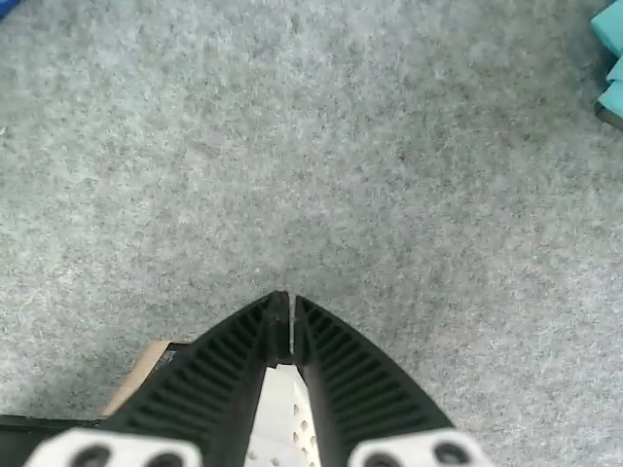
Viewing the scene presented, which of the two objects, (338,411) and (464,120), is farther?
(464,120)

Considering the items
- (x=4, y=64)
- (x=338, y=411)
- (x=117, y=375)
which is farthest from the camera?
(x=117, y=375)

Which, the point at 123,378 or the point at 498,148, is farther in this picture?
the point at 123,378

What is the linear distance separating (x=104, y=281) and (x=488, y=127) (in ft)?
0.64

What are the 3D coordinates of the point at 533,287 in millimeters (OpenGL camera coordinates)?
(108, -27, -224)

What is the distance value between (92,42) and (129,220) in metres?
0.08

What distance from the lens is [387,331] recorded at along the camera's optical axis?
0.23 meters

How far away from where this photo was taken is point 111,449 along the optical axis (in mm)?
70

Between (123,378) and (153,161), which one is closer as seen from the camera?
(153,161)

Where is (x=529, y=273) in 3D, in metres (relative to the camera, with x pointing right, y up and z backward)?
(0.104, -0.020, -0.221)

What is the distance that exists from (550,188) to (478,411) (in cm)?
12.8

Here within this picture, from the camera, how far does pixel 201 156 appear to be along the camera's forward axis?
0.650ft

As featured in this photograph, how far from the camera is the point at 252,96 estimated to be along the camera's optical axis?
19.1cm

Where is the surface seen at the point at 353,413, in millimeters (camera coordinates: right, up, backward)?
(6, -35, -87)

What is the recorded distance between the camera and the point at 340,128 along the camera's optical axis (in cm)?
19.6

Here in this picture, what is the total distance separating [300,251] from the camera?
214mm

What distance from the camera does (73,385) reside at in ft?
0.76

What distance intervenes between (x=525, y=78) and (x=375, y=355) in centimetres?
15.1

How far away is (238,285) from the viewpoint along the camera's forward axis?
0.715 ft

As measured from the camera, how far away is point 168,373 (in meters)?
0.09

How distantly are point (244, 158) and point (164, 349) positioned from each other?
0.11m

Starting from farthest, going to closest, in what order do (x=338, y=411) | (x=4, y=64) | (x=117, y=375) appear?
(x=117, y=375) > (x=4, y=64) > (x=338, y=411)

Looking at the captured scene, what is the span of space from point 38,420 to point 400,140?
0.24 metres
